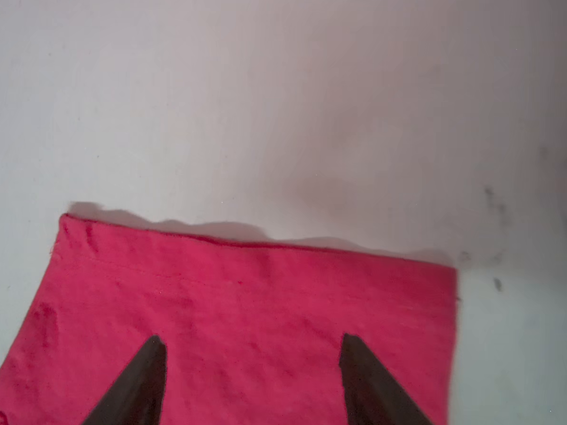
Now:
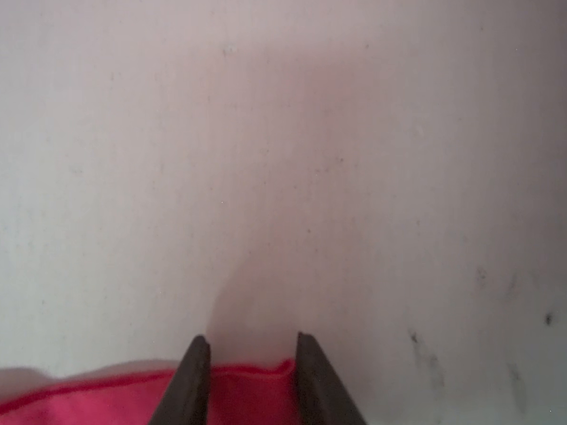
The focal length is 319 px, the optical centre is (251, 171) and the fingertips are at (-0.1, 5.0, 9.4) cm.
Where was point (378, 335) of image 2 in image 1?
[461, 189]
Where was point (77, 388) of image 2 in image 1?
[289, 247]
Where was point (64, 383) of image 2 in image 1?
[280, 243]
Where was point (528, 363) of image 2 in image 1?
out of view
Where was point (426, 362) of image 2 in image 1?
[497, 208]
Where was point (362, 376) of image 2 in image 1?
[448, 217]
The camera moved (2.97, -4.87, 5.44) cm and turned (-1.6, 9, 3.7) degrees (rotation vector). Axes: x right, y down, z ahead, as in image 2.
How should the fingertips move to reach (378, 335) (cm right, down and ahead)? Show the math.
Match in image 1: (461, 189)
Lens distortion: small
Corrected for the turn = (461, 189) rotated by (1.6, -9, -3.7) degrees = (396, 168)
Disparity in y = 168 - 335 = -167 px
Pixels from centre = 168 - 171 = -3 px
Depth = (focal length * move down - pixels from centre * move ahead) / disparity = (319 * (-4.87) - (-3) * 5.44) / (-167) = (-1553.53 - (-16.32)) / (-167) = -1537.21 / (-167) = 9.2 cm
Right of the camera ~ 3.7 cm
Down from the camera ~ 4.4 cm
Offset = (right, down, depth) - fingertips = (3.7, 4.4, 9.2) - (-0.1, 5.0, 9.4) = (3.8, -0.6, -0.2) cm
Between the fingers? maybe
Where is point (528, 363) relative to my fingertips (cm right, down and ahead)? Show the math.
Match in image 1: out of view, so can't triangulate
Depth by eye ~ 9.3 cm
Right of the camera ~ 8.2 cm
Down from the camera ~ 5.3 cm
Offset = (right, down, depth) - fingertips = (8.2, 5.3, 9.3) - (-0.1, 5.0, 9.4) = (8.3, 0.3, -0.1) cm
Between the fingers? no
